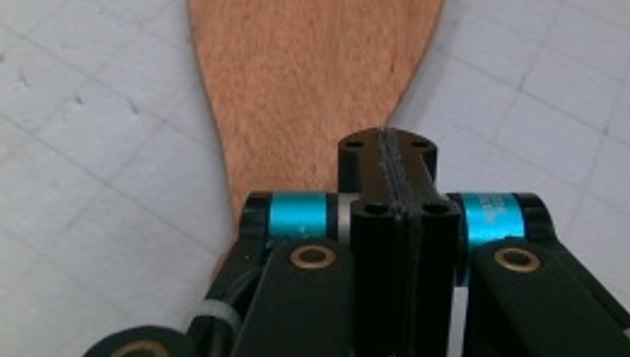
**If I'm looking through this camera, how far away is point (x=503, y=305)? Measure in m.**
~0.060 metres.

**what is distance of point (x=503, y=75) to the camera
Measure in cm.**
~14.0 centimetres.

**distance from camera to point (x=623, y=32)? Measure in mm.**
~149 millimetres.

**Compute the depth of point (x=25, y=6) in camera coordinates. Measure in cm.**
~14.3 centimetres.

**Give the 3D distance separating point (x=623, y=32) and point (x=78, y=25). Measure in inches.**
~6.1 inches.

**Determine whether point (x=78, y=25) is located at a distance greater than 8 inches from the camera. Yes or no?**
No.

